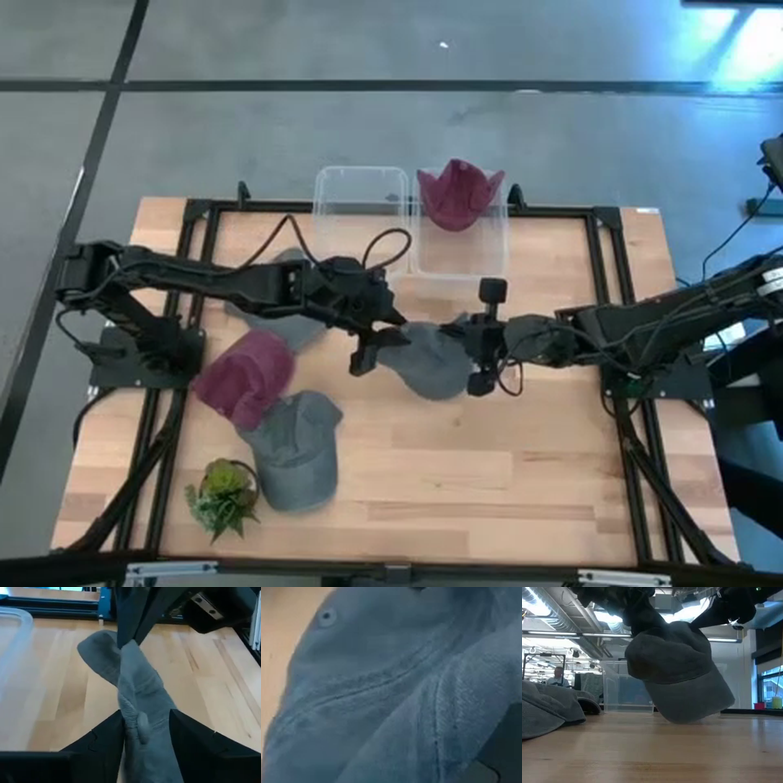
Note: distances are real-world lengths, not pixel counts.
What is the distance between the point at <445, 767> and the point at <408, 772>, measured point to point? 0.010 meters
Work out how far the point at <408, 772> is from the camera's viewpoint. 0.116 meters
How far does the point at <441, 632> lie from the point of view of this shot? 0.142 meters
Can you measure the point at <477, 782> to the point at <456, 621>? 0.083 meters
